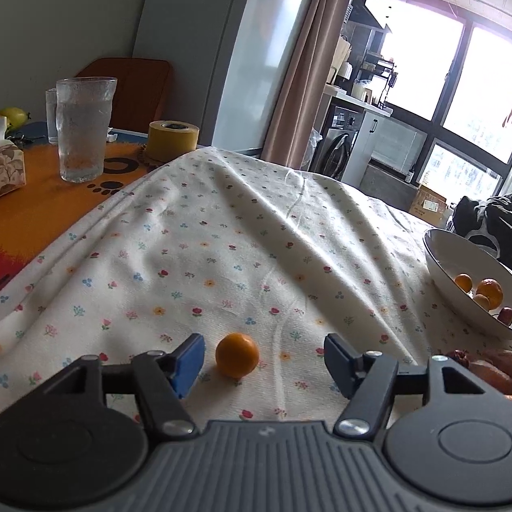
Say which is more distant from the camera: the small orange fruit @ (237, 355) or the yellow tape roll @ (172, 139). the yellow tape roll
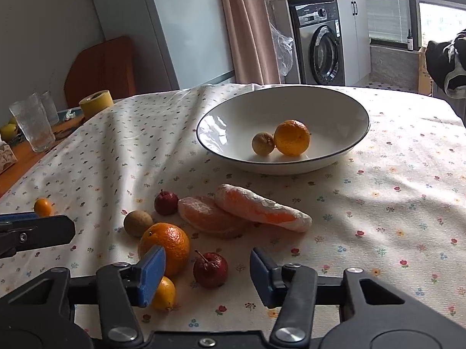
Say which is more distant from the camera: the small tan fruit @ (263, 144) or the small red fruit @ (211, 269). the small tan fruit
